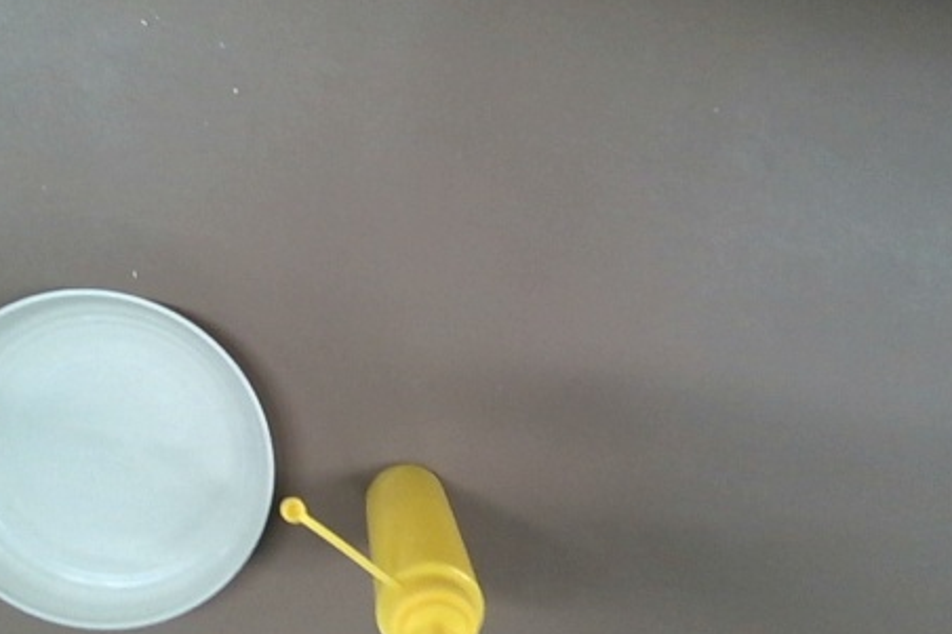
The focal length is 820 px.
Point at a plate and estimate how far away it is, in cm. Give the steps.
Position in the image: (95, 445)
Edges: (94, 291), (94, 628)
Span in pixels = 628 − 291 = 337 px
Actual span ≈ 19.8 cm
Distance = focal length × actual span / span in pixels = 820 × 19.8 / 337 = 48.2 cm
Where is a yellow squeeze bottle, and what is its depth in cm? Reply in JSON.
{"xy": [428, 597], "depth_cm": 34.5}
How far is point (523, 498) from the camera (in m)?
0.49
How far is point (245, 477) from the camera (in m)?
0.47
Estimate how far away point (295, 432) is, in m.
0.48
